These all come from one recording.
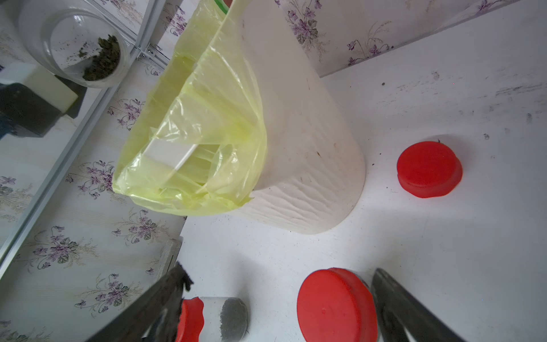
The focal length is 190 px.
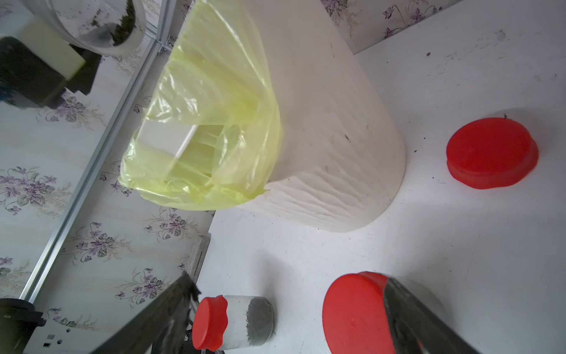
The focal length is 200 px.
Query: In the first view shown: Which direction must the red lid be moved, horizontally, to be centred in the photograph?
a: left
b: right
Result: a
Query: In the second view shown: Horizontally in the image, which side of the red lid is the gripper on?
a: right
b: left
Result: b
